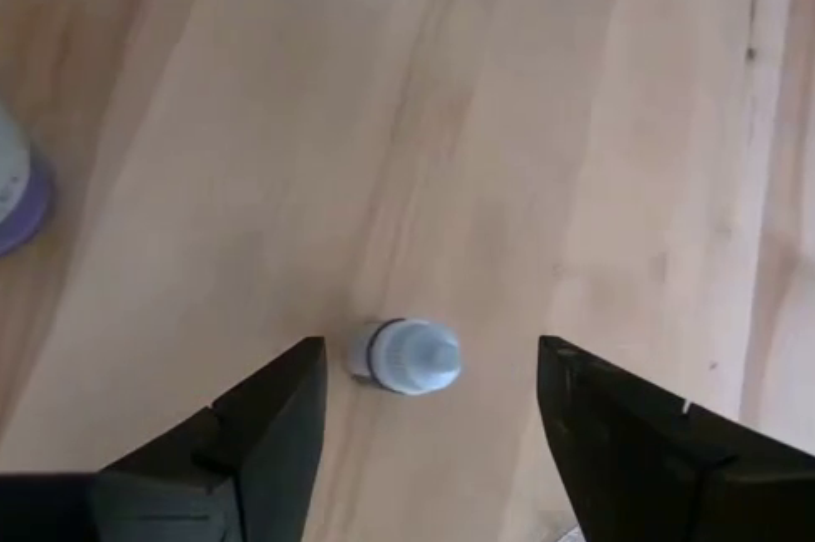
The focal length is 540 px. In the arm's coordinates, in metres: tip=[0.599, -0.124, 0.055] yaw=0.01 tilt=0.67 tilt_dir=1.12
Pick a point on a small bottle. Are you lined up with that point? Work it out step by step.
Small bottle: at (404, 356)
Where the gripper would land if lowered vertically: (419, 359)
Error right in the picture ≈ -0.003 m
Error up in the picture ≈ 0.001 m
Picture right, in the arm's axes = (cos(yaw), sin(yaw)) = (cos(0.01), sin(0.01)) = (1.000, 0.010)
Picture up, in the arm's axes = (-sin(yaw), cos(yaw)) = (-0.010, 1.000)
Move = error right * picture right + error up * picture up = -0.003 * (1.000, 0.010) + 0.001 * (-0.010, 1.000) = (-0.003, 0.001) m
New position = tip + move = (0.599, -0.124) + (-0.003, 0.001) = (0.596, -0.123) m
Distance to move = sqrt((-0.003)^2 + 0.001^2) = 0.003 m
Lined up (within 0.02 m)? 0.003 < 0.02, so yes
